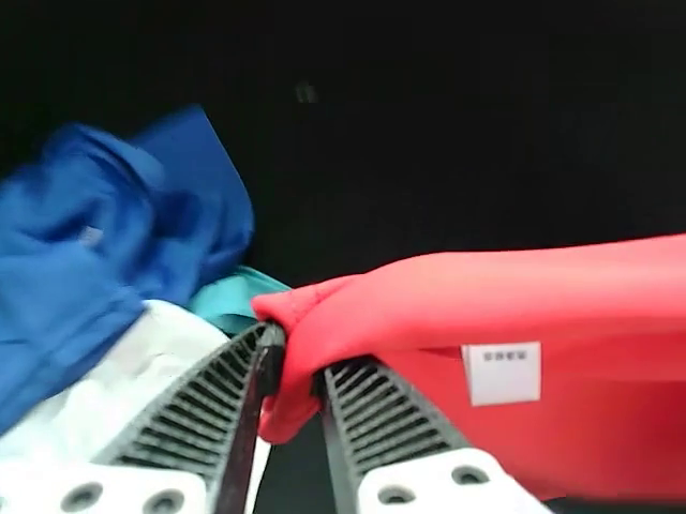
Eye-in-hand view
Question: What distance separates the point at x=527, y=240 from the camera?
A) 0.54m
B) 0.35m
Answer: B)

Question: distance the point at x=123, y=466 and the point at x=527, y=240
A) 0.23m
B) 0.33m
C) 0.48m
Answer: B)

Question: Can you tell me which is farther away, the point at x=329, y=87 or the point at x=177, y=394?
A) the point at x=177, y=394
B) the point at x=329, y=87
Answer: B)

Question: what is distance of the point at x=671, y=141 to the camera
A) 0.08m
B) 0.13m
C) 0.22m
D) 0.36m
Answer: D)

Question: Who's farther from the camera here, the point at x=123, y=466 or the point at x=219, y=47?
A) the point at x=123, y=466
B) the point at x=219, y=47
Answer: B)

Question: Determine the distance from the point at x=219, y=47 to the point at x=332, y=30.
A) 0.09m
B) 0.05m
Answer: A)

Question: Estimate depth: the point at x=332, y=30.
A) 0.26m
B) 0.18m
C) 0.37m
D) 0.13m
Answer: C)

